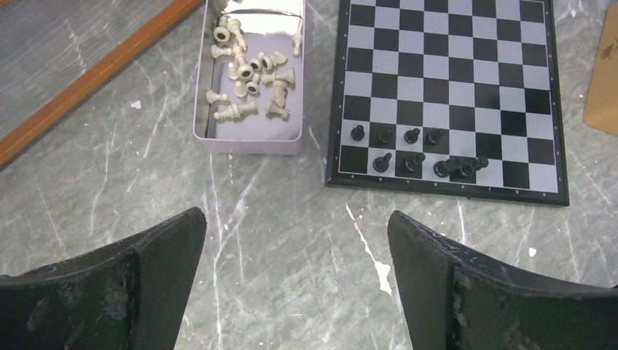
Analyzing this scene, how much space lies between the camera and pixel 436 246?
0.097 meters

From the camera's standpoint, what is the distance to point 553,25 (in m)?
0.405

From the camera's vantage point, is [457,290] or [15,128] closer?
[457,290]

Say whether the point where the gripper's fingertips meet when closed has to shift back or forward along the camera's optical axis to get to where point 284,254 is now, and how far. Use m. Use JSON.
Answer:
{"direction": "forward", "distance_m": 0.205}

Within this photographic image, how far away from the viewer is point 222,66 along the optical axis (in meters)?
0.393

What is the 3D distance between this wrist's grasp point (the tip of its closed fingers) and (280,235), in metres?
0.216

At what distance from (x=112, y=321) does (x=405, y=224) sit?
0.100m

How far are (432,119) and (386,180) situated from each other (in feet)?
0.309

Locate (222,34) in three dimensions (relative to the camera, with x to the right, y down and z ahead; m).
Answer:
(-0.107, -0.179, 0.394)

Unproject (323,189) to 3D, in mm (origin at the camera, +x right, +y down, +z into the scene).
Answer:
(19, 15, 370)

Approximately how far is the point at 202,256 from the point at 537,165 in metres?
0.400

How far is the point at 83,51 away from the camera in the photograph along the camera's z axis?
0.394 meters

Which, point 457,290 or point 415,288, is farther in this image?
point 415,288

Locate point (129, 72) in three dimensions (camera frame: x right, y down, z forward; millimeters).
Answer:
(-226, -132, 394)

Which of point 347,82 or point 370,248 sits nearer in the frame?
point 370,248

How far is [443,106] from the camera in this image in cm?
37.6

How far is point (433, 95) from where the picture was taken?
37.9 cm

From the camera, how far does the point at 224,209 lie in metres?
0.362

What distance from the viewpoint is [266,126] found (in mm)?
384

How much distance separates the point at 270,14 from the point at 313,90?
11.7cm

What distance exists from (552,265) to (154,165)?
47.7 cm

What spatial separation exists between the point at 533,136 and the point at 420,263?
1.184 ft

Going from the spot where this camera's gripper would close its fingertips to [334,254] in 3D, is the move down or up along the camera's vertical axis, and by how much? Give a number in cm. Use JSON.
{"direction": "down", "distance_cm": 7.0}

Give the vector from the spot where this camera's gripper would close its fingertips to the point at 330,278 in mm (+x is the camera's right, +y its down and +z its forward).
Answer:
(31, 95, 200)

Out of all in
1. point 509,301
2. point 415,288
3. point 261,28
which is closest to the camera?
point 509,301

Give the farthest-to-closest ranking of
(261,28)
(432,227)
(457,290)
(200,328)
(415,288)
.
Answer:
(261,28) → (432,227) → (200,328) → (415,288) → (457,290)

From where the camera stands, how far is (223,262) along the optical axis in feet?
1.149
